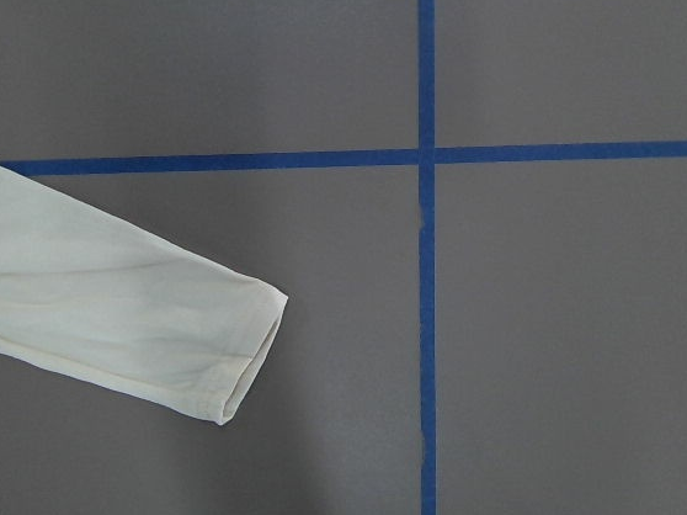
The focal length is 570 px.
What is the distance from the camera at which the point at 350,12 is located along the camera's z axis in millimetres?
352

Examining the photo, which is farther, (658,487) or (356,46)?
(658,487)

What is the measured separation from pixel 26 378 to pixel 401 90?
0.310 meters

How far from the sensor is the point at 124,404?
375 millimetres

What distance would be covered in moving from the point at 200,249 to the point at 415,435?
0.614ft

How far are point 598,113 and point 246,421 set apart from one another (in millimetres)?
299

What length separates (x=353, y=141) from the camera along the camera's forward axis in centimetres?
36.0

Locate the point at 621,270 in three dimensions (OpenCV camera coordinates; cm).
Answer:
(17.7, 0.8, 36.8)

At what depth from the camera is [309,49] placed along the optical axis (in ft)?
1.162

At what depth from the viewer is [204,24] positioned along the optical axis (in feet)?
1.157

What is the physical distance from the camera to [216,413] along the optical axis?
36.8 cm

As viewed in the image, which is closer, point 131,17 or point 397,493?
point 131,17

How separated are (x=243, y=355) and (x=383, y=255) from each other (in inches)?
4.38

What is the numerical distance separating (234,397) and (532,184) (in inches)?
9.26

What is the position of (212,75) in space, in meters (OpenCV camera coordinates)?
(-0.082, -0.114, 0.356)

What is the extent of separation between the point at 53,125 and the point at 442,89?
0.812 feet

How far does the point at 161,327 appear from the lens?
36.6 centimetres

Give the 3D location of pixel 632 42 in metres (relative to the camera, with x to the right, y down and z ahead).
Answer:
(0.177, -0.132, 0.355)

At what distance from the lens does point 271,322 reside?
36.3 cm

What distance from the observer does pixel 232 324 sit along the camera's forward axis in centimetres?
36.4
